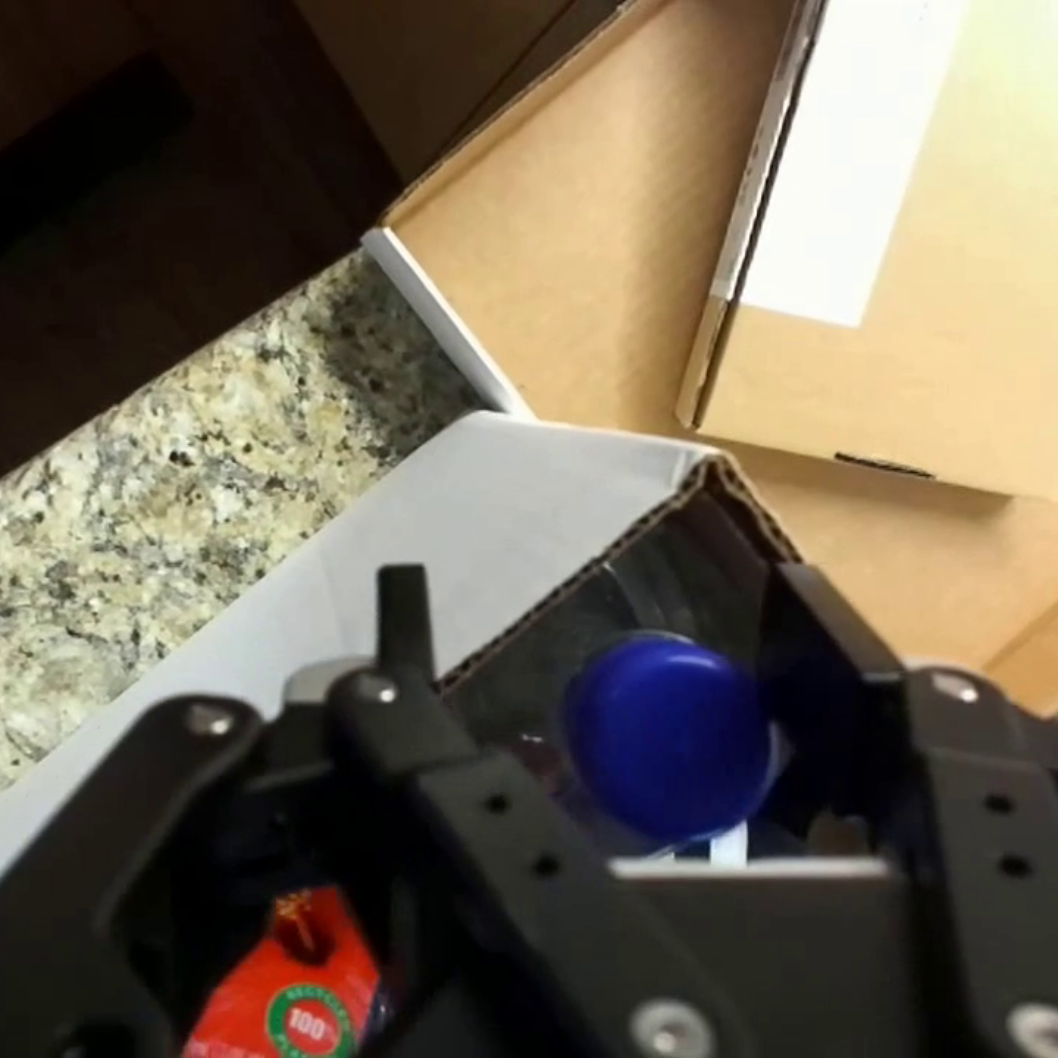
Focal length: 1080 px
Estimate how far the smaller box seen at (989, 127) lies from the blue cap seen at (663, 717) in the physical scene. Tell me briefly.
Looks like 337 mm.

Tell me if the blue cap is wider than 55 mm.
No.

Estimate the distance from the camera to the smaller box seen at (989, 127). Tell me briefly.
Maybe 392 mm.

